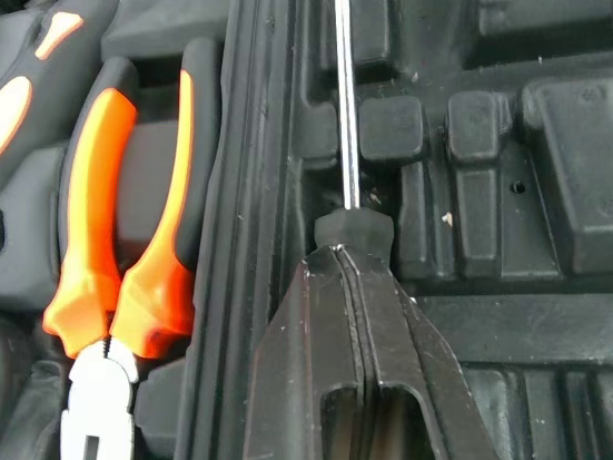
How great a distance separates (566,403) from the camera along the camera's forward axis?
0.094 metres

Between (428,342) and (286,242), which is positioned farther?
(286,242)

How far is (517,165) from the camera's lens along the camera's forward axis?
0.365 feet

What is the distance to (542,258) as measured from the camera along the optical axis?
104mm

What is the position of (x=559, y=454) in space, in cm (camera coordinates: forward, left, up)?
(9.1, -5.3, -4.7)

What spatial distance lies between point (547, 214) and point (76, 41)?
0.167m

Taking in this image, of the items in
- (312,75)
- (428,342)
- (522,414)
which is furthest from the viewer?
(312,75)

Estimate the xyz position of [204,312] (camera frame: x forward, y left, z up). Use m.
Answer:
(0.106, 0.025, -0.020)

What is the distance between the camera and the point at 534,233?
10.5 centimetres

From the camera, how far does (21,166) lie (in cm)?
14.5

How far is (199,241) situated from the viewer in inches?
4.66

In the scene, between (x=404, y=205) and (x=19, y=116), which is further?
(x=19, y=116)

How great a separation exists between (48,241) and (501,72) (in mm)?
145

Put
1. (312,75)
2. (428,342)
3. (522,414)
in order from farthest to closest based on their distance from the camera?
1. (312,75)
2. (522,414)
3. (428,342)

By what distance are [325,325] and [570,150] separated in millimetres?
77

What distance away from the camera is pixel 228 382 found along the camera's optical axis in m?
0.101

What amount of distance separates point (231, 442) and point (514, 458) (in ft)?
0.201

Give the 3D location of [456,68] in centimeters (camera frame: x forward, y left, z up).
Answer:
(13.6, -4.6, 5.0)

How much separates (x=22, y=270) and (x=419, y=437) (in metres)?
0.126

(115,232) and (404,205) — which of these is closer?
(404,205)

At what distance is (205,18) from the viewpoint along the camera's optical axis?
15.0 centimetres

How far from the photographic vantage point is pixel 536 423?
94mm

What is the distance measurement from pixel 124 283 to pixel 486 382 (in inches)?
3.67
